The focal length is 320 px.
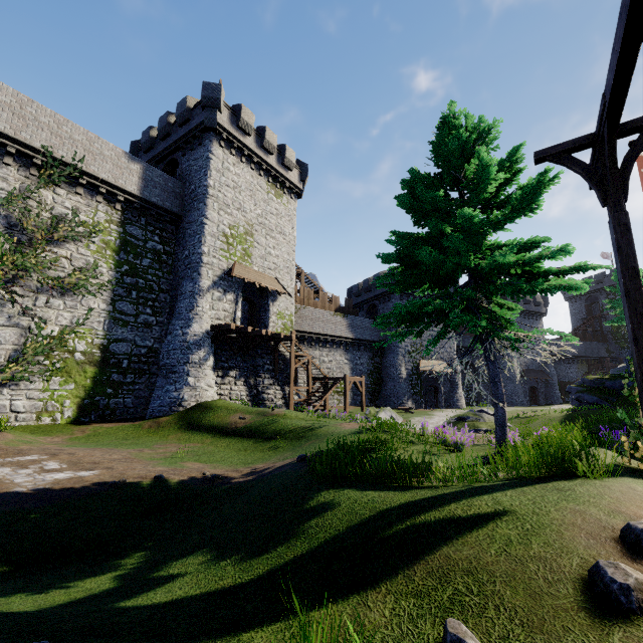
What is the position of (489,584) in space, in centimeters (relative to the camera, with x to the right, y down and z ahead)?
(133, 208, 255)

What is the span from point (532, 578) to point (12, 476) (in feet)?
36.0

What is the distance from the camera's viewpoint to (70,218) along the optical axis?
17797 mm

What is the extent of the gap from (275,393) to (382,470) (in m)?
19.9

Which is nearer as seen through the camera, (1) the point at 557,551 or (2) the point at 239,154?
(1) the point at 557,551

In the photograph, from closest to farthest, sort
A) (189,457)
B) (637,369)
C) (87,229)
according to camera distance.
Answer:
(637,369), (189,457), (87,229)

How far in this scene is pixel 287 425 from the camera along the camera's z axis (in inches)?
571

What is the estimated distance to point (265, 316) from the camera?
25.6 metres

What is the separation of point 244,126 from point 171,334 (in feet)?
54.5

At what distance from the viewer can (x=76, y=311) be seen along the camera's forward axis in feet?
57.7

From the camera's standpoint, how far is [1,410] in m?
14.8

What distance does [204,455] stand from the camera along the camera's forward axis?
12.1 metres

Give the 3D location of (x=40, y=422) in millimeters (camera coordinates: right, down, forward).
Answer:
(-13859, 4983, 15867)

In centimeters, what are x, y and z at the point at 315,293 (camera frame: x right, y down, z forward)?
(-63, -317, 3688)

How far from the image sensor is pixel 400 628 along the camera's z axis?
7.57ft

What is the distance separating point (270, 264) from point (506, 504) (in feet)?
81.0

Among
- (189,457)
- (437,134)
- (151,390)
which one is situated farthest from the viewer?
(151,390)

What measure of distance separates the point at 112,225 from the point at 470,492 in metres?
22.7

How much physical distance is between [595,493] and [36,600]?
6304mm

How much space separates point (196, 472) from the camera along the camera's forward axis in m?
9.16

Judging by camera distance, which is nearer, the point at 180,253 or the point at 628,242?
the point at 628,242

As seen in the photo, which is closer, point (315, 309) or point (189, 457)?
point (189, 457)

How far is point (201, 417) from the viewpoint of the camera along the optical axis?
682 inches
